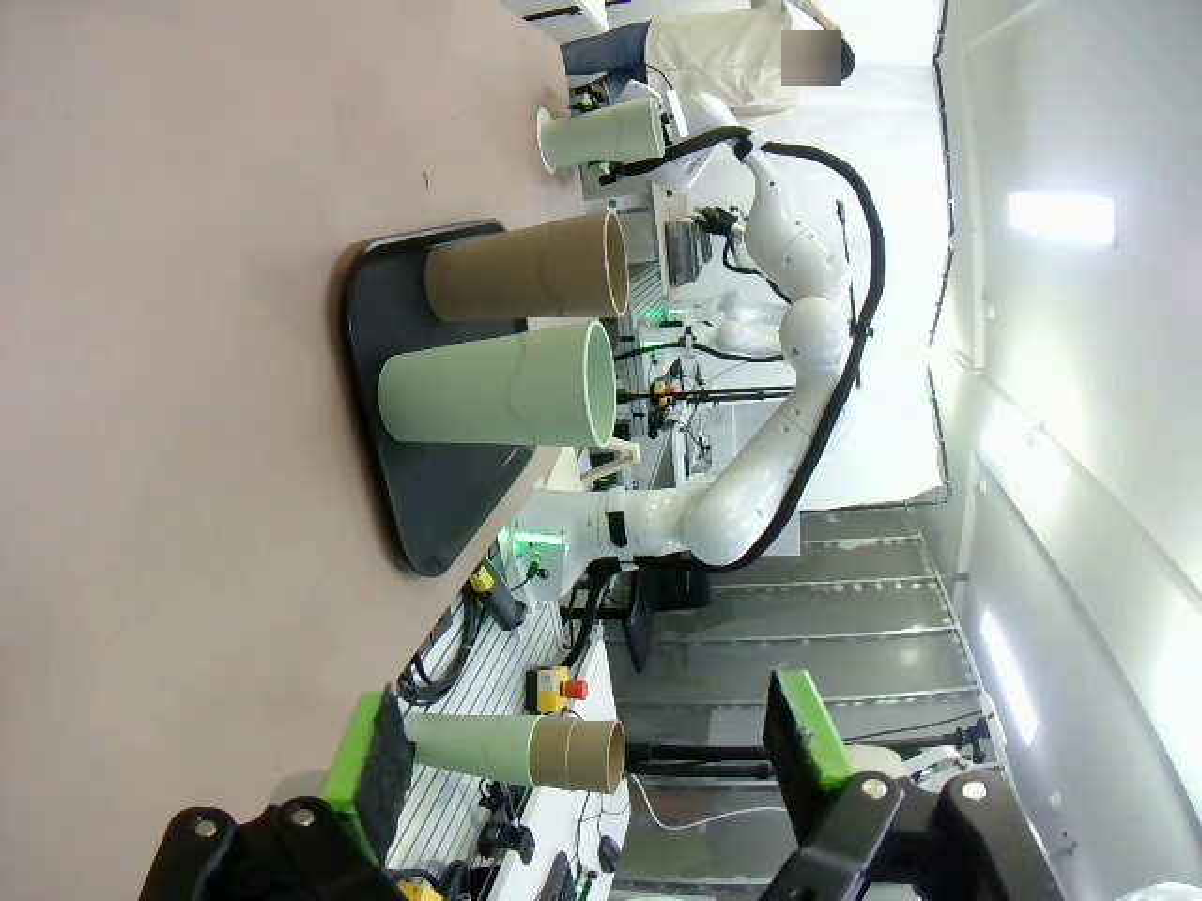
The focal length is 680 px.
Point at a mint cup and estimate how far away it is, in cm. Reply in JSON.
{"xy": [539, 385], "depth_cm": 41.6}
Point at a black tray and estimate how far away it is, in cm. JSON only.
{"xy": [440, 488], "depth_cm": 59.8}
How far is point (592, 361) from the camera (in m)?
0.45
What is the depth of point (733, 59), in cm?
190.8
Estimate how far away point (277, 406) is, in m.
0.37
